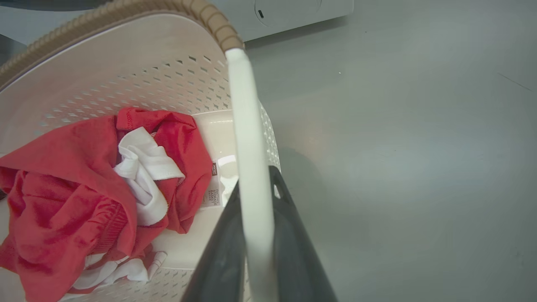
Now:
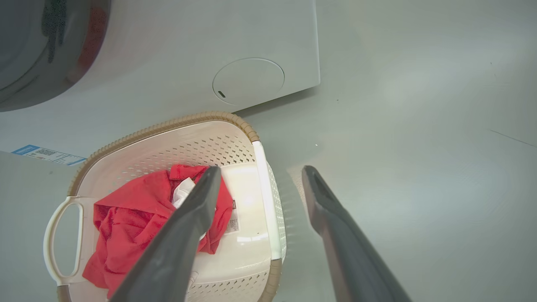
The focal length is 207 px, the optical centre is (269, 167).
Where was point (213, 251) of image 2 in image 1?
[185, 230]
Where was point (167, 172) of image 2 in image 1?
[114, 118]
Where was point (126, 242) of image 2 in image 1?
[36, 226]
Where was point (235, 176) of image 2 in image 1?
[216, 129]
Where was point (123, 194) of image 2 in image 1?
[36, 150]
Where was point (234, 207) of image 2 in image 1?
[214, 173]
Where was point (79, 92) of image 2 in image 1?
out of view
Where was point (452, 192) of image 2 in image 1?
out of view
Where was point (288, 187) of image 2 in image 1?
[294, 151]
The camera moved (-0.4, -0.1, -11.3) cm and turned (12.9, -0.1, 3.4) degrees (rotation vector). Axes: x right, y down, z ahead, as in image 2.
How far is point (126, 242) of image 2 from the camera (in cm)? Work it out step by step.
Same point in image 1: (36, 226)
Lens distortion: too large to triangulate
Estimated depth: about 25.6 cm
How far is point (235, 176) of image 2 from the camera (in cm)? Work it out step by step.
Same point in image 1: (216, 129)
Lens distortion: small
Without the rotation = (216, 129) rotated by (-12.9, 0.1, -3.4) degrees = (216, 179)
Shift in x = 216 - 235 = -19 px
Pixels from centre = 216 - 269 = -53 px
Depth = (focal length * move right - pixels from centre * move ahead) / shift = (207 * (-0.4) - (-53) * (-11.3)) / (-19) = (-82.8 - 598.9) / (-19) = -681.7 / (-19) = 35.9 cm
